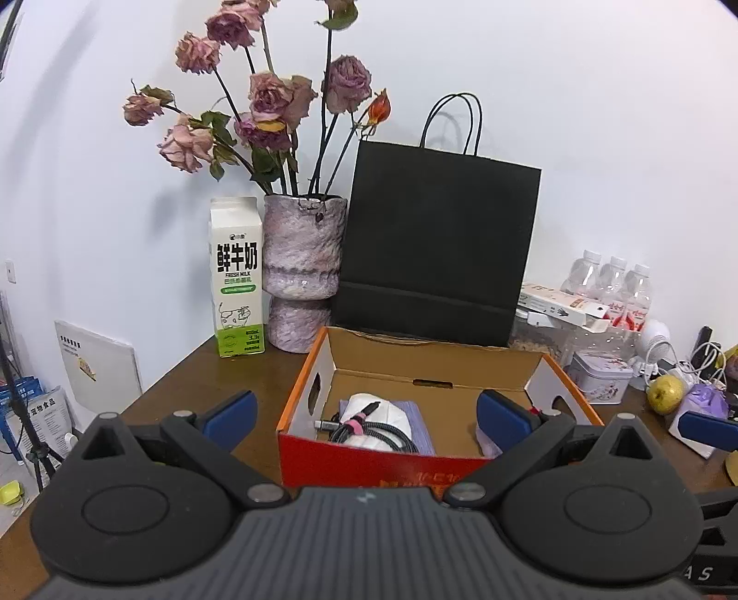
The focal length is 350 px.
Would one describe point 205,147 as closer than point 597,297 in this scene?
Yes

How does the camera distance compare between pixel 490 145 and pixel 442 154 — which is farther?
pixel 490 145

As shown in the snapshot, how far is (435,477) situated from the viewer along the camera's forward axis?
0.865ft

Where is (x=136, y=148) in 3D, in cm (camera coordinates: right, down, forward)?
(-51.0, -35.1, 57.5)

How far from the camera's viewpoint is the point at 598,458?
0.064 metres

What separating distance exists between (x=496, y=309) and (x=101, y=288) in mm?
918

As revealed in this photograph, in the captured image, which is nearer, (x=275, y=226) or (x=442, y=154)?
(x=442, y=154)

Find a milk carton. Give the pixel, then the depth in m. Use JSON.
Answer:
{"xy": [237, 276], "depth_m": 0.462}

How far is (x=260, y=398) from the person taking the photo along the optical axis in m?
0.414

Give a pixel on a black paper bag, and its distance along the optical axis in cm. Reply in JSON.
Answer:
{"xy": [438, 249], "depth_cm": 45.5}

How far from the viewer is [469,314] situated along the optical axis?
47.0cm

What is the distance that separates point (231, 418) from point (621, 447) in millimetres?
131

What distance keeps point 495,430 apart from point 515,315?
14.81 inches

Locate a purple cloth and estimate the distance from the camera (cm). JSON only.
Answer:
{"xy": [417, 415], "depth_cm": 40.6}

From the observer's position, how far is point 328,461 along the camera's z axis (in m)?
0.264

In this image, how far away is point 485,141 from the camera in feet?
1.617

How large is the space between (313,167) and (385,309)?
10.82 inches

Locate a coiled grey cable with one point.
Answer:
[369,431]

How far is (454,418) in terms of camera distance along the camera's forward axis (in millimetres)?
419

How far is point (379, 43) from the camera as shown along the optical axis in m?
0.457

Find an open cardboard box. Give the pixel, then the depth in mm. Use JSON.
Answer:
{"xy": [369, 466], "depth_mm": 262}

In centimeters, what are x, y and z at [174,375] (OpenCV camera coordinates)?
(-27.2, 9.5, 42.6)
